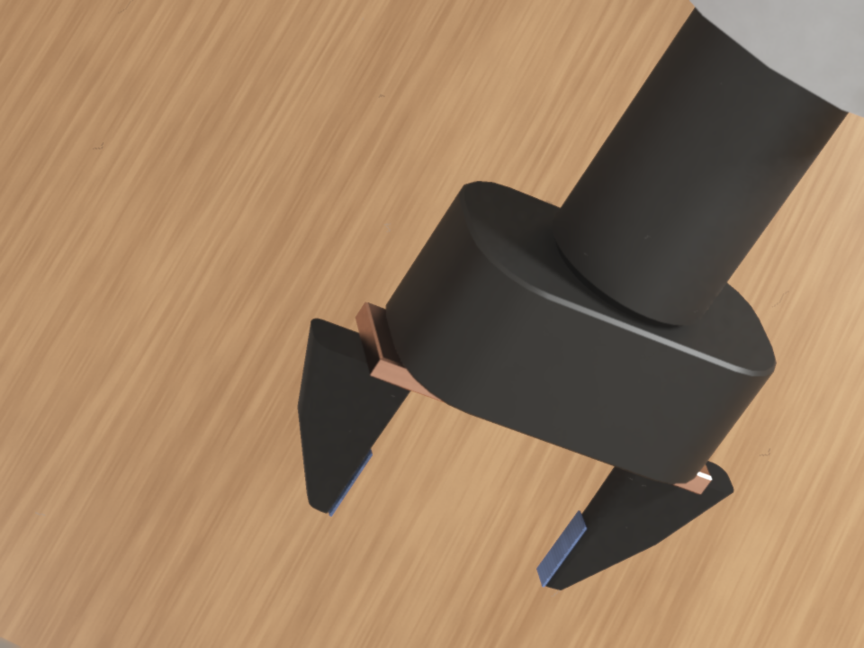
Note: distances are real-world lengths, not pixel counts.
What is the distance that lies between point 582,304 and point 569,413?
1.20 inches

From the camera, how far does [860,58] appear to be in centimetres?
57.8

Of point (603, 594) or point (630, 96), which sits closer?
point (603, 594)

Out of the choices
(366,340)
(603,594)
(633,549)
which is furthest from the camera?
(603,594)

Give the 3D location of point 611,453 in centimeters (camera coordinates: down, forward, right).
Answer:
(3.1, 65.4, 4.4)

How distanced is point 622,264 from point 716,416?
0.051 m

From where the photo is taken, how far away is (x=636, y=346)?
636 millimetres

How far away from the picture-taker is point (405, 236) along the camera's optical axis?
89.3 cm

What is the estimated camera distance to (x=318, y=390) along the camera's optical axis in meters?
0.650

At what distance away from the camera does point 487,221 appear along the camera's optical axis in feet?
2.089

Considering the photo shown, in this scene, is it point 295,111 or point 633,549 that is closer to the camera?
point 633,549

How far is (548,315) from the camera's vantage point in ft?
2.053

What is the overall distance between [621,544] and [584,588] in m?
0.153

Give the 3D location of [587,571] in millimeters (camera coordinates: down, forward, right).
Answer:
(64, 702, 41)

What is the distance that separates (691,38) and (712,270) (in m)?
0.055

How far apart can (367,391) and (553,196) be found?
10.19 inches

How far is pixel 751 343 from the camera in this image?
0.661m

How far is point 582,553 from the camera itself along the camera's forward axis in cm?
69.8

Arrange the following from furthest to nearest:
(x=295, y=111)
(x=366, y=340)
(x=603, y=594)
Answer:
1. (x=295, y=111)
2. (x=603, y=594)
3. (x=366, y=340)

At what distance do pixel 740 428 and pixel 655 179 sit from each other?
26.1cm

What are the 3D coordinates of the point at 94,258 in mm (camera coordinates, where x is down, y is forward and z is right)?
(-22, 891, -112)

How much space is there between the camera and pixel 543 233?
0.648 m
